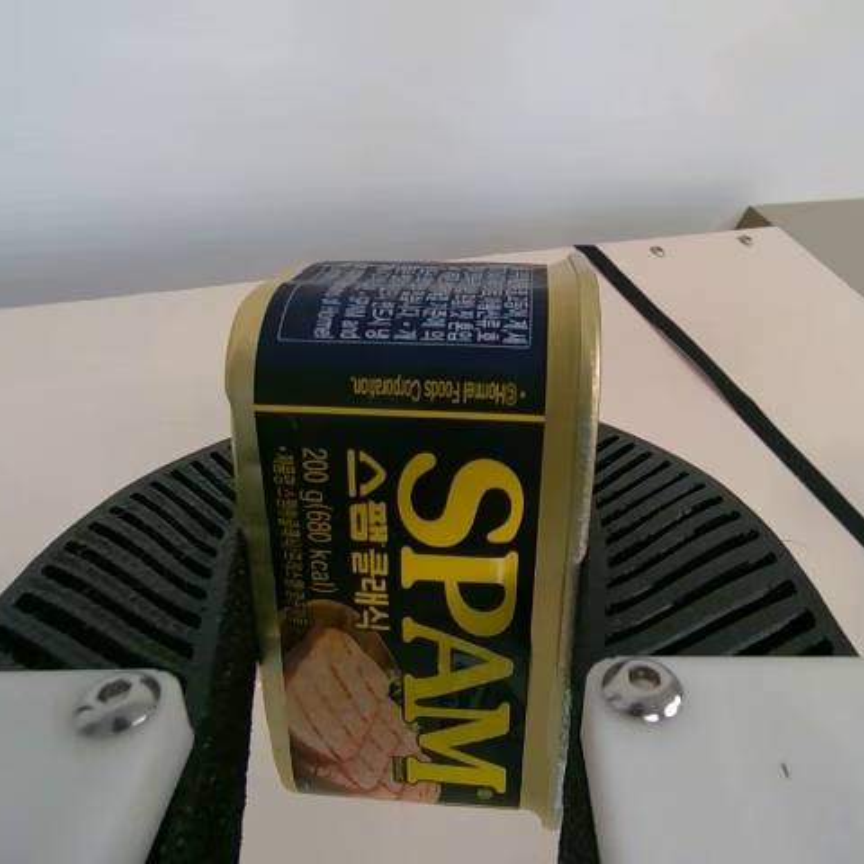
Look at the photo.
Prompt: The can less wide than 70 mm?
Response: yep

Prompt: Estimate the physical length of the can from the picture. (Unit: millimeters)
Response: Physically, the can is about 84 mm in length.

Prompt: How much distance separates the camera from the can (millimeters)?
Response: From the lens, the can is about 89 mm away.

